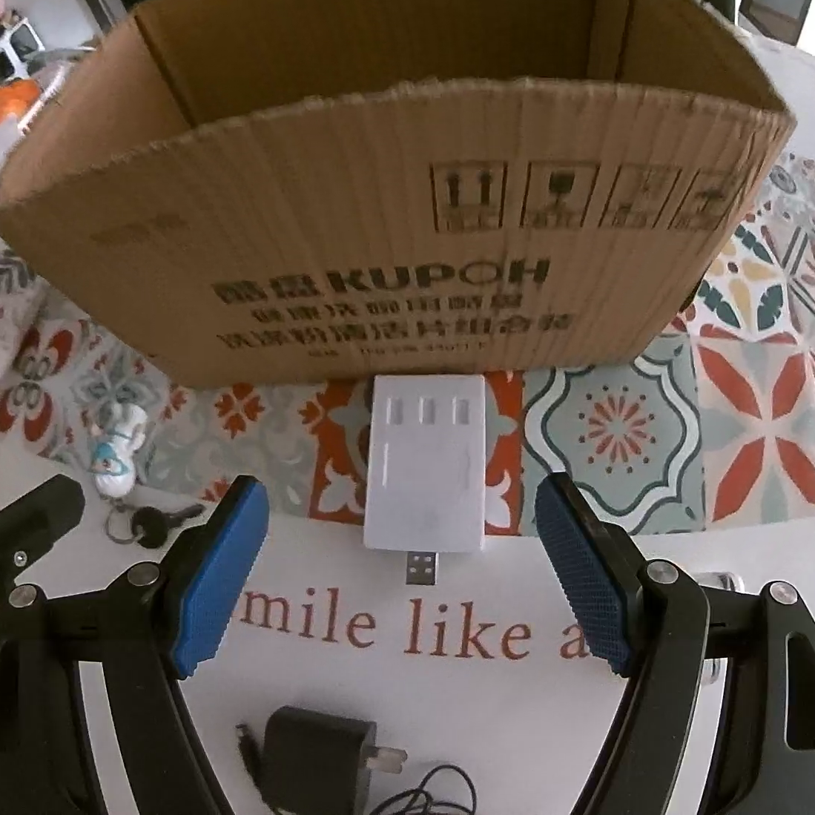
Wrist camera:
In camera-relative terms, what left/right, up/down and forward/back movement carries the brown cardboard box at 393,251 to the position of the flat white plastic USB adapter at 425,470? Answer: 1.2 cm right, 7.3 cm down, 6.1 cm forward
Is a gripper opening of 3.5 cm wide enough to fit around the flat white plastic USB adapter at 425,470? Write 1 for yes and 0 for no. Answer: 0
